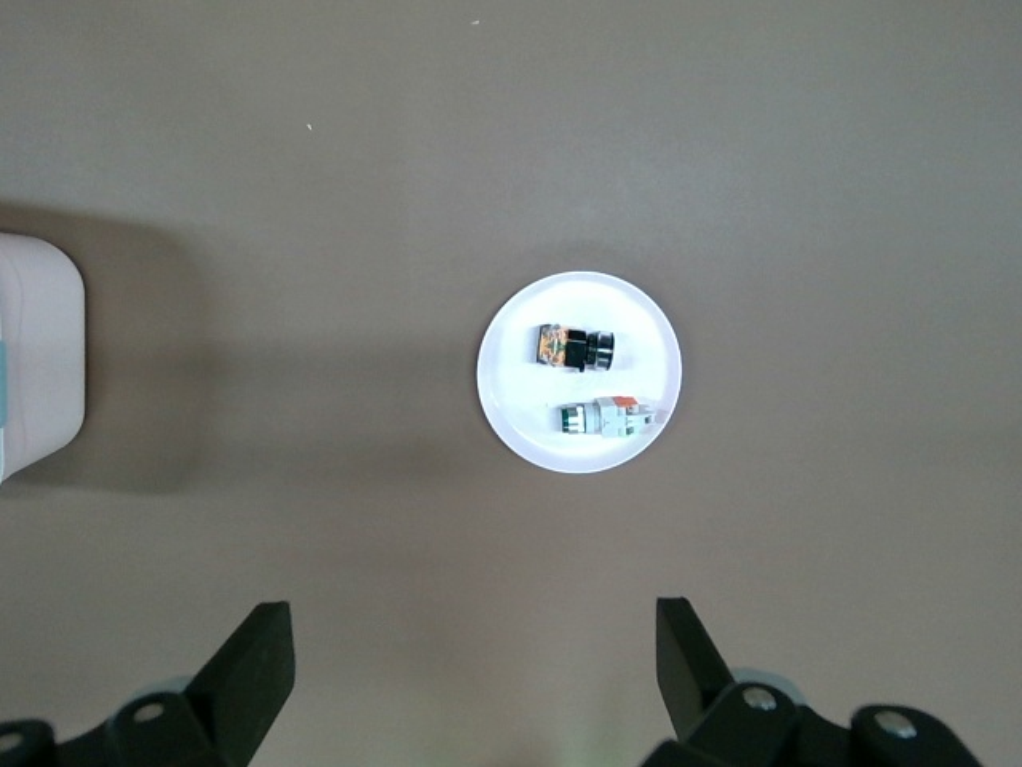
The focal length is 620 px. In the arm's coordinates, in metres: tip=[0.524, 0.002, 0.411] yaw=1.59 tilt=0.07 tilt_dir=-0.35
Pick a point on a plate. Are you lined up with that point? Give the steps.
Plate: pixel (522, 392)
Where the gripper would land: (508, 371)
Offset right in the image ~ 0.013 m
Offset up in the image ~ -0.019 m
Image right, in the arm's axes = (cos(yaw), sin(yaw)) = (cos(1.59), sin(1.59)) = (-0.019, 1.000)
Image up, in the arm's axes = (-sin(yaw), cos(yaw)) = (-1.000, -0.019)
Move = offset right * image right + offset up * image up = 0.013 * (-0.019, 1.000) + (-0.019) * (-1.000, -0.019) = (0.019, 0.013) m
Goal = tip + move = (0.524, 0.002) + (0.019, 0.013) = (0.543, 0.015) m
Distance to move = sqrt(0.019**2 + 0.013**2) = 0.023 m
Lined up (within 0.02 m)? 0.023 >= 0.02, so no
